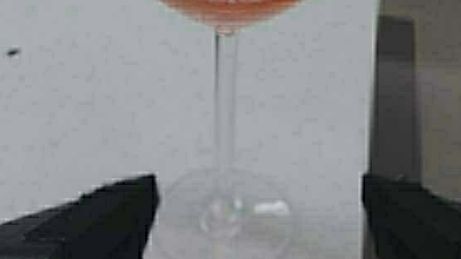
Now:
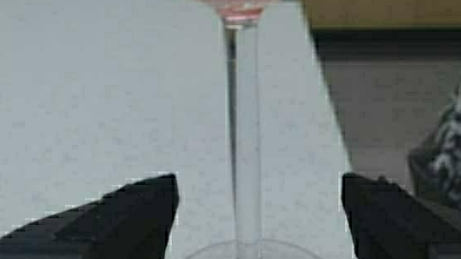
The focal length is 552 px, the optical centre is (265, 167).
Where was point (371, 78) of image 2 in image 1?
out of view
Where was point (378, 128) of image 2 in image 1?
[456, 47]
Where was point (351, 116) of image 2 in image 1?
[433, 30]
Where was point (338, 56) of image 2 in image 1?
out of view
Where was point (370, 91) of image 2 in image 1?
[459, 7]
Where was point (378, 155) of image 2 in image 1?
[450, 73]
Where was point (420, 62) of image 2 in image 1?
out of view
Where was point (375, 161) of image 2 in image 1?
[445, 78]
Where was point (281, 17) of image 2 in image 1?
out of view
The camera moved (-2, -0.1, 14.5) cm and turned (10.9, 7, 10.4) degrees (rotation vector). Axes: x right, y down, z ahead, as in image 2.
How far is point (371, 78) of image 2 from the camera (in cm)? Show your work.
Match in image 1: out of view, so can't triangulate
Depth ≈ 268.1 cm
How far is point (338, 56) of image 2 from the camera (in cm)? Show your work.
Match in image 1: out of view, so can't triangulate
Depth ≈ 300.2 cm
